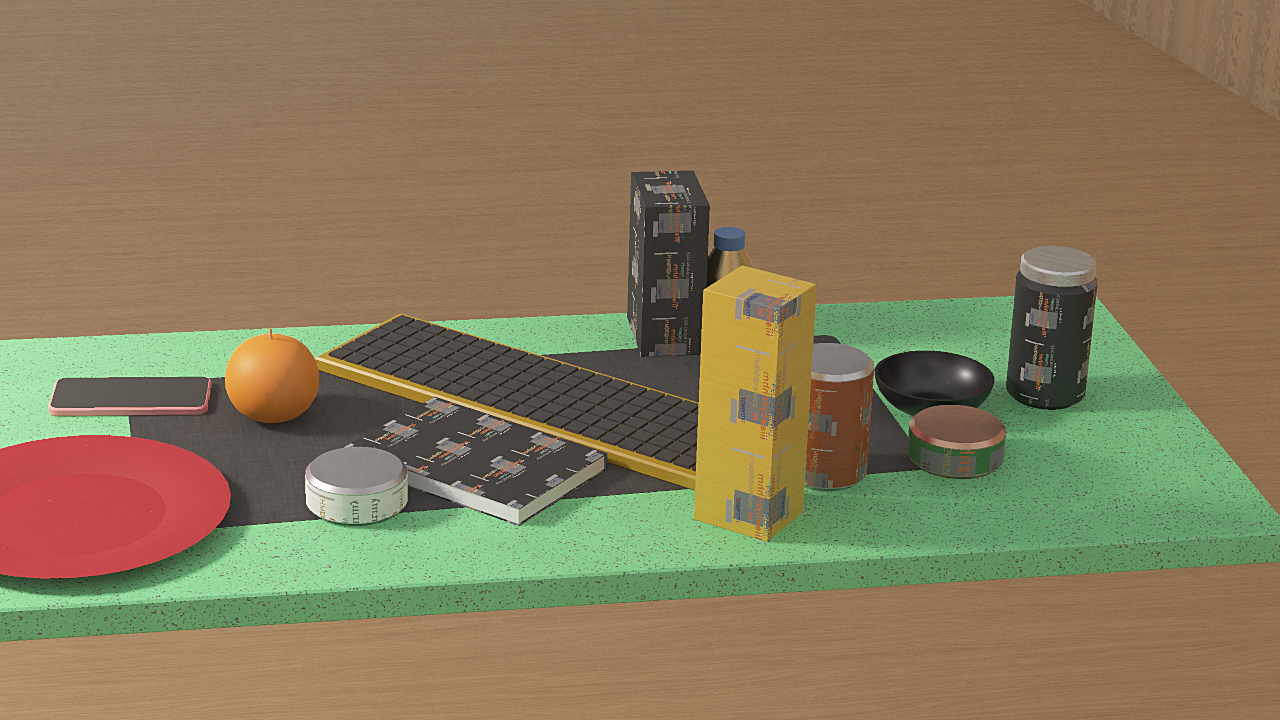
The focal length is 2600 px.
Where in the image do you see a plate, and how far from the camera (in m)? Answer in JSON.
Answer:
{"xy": [102, 504], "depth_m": 2.167}

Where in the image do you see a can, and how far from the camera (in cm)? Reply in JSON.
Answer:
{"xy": [956, 441], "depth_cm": 225.0}

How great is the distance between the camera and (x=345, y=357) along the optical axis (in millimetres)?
2421

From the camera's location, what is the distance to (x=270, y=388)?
7.480 feet

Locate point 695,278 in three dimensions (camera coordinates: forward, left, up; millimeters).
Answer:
(2450, -52, 77)

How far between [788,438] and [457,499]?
11.30 inches

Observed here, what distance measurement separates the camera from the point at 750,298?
2.08 meters

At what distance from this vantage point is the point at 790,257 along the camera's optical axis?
468.8cm

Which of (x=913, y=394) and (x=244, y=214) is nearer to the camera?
(x=913, y=394)

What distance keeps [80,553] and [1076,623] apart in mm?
1783

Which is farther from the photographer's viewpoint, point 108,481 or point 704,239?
point 704,239

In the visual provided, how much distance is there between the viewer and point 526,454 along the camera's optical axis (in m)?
2.25

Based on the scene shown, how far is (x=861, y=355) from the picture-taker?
222.6 cm

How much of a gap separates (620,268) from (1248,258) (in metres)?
1.15

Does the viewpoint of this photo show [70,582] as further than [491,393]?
No

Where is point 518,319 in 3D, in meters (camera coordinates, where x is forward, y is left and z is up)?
(2.550, 0.119, 0.040)

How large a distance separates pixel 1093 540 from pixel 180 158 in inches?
126.45

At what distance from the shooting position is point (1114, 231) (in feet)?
15.91

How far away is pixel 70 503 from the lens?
216.7 centimetres
